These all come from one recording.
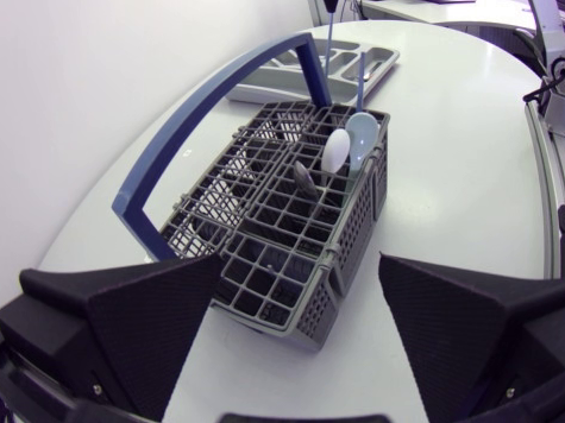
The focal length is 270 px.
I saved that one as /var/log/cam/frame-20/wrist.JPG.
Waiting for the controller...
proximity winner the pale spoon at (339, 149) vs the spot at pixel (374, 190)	The pale spoon at (339, 149)
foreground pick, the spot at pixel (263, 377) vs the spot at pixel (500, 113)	The spot at pixel (263, 377)
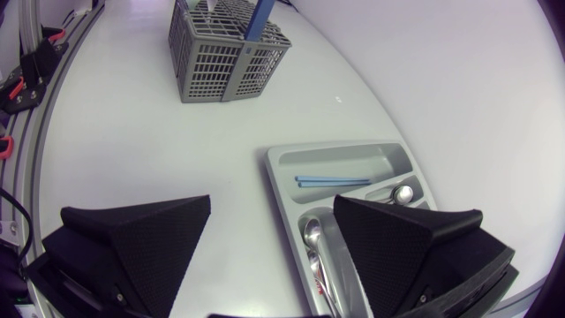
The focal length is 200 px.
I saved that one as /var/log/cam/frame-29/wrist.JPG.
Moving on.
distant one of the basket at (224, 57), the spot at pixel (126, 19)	The spot at pixel (126, 19)
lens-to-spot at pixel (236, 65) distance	249 mm
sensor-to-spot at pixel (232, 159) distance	266 mm
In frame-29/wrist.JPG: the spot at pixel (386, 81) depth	616 mm
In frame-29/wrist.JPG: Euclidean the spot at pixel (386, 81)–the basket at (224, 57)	618 mm
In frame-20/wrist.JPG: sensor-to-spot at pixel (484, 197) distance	273 mm
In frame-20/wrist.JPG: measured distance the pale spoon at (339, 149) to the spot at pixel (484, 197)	233 mm
